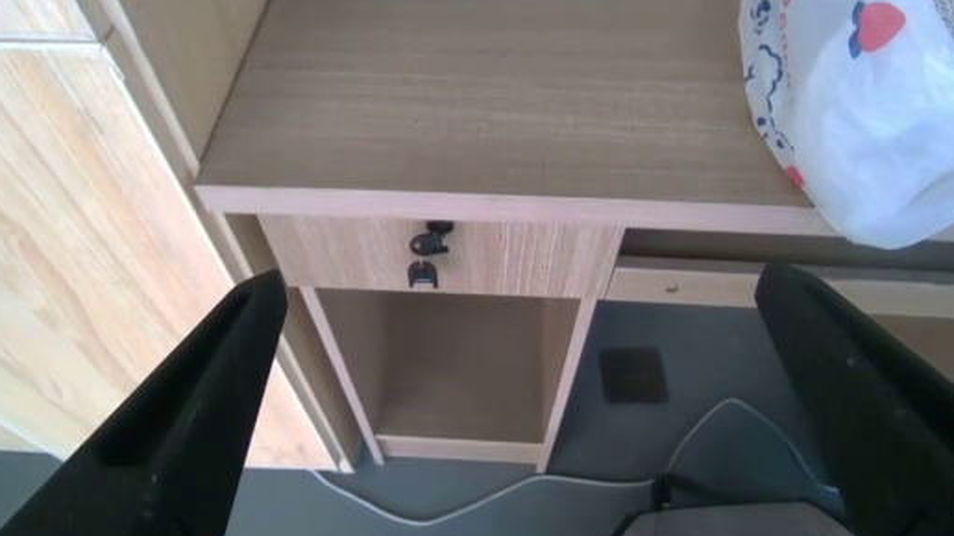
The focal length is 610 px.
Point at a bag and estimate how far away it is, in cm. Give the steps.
Pixel: (882, 117)
Opposite edges: (776, 152), (944, 25)
Span in the image = √((944 − 776)² + (152 − 25)²) = 211 px
Actual span ≈ 11.5 cm
Depth = focal length × actual span / span in the image = 610 × 11.5 / 211 = 33.2 cm
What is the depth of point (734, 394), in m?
1.059
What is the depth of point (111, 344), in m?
0.631
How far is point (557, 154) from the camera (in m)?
0.431
